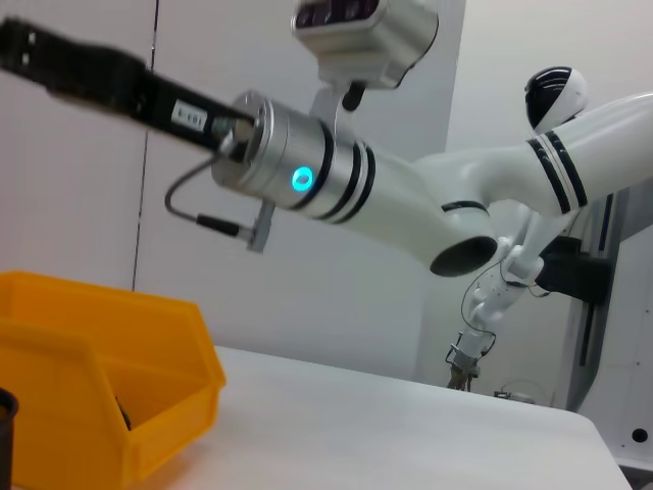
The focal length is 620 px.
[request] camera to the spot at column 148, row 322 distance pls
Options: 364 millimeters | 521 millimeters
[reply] 521 millimeters
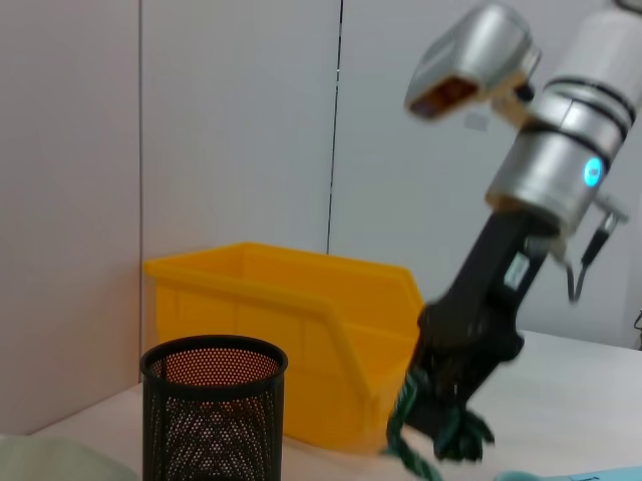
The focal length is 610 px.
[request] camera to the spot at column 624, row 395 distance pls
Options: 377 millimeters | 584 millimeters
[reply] 584 millimeters
